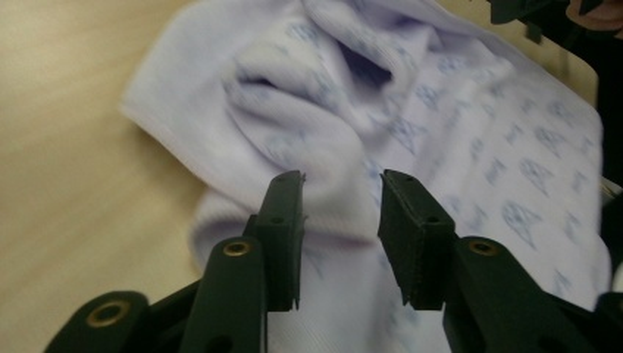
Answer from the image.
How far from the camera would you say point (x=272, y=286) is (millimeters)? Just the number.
76

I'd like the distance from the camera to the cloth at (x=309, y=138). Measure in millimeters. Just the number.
144

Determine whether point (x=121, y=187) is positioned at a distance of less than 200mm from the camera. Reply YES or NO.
YES

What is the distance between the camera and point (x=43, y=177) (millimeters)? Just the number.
135

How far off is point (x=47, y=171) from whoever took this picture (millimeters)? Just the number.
137

